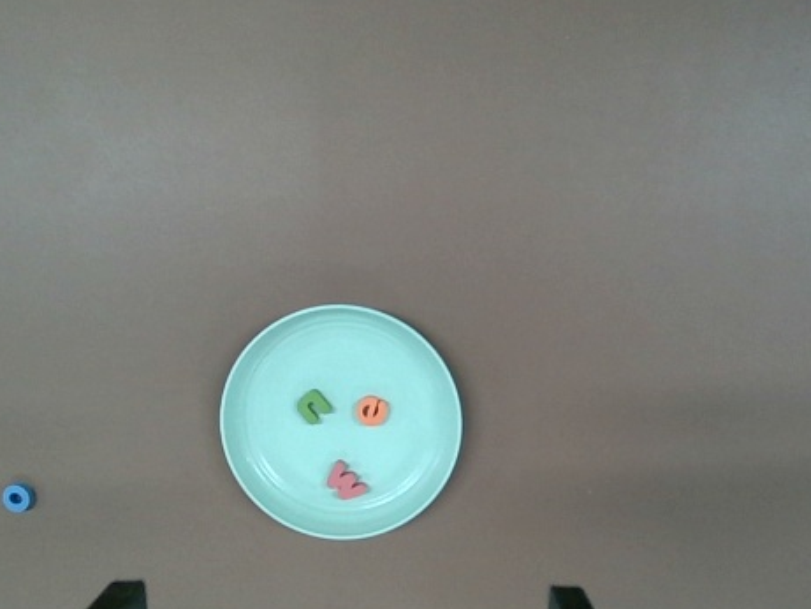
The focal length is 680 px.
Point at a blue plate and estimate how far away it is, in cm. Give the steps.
Pixel: (349, 354)
Edge pixels: (220, 422), (461, 422)
Size in the image = 461 − 220 = 241 px
Real size ≈ 20.0 cm
Distance = focal length × real size ÷ size in the image = 680 × 20.0 ÷ 241 = 56.4 cm
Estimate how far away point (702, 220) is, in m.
0.548
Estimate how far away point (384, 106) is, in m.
0.543
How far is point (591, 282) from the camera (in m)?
0.560
